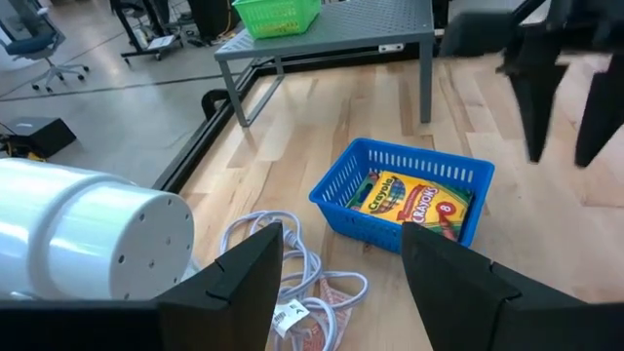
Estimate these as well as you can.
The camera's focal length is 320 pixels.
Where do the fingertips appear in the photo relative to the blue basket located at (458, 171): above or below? Below.
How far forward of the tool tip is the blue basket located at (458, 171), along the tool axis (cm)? 21.2 cm.
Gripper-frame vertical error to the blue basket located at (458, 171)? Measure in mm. Down by 48 mm.
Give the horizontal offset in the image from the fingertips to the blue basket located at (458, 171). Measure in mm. Right by 138 mm.
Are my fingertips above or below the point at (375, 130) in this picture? Below.
